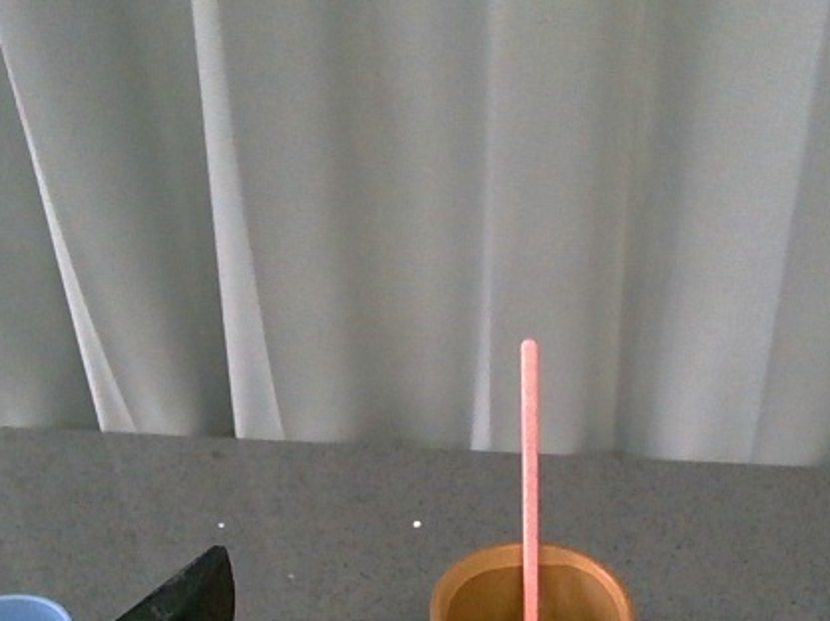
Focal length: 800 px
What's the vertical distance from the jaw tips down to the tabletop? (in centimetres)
about 29.1 centimeters
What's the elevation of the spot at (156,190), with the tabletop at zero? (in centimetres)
about 20.9 centimeters
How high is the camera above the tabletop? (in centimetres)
about 36.0 centimeters
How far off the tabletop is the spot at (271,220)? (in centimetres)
about 19.7 centimeters
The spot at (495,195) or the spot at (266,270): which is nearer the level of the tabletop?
the spot at (266,270)
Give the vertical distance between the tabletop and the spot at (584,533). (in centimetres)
about 0.0 centimeters
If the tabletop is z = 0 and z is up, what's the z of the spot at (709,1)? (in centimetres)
about 33.5 centimeters
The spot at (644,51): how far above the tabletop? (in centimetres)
about 30.6 centimeters
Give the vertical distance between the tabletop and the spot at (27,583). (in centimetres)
about 0.0 centimeters
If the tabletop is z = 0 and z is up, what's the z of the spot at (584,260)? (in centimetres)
about 16.8 centimeters
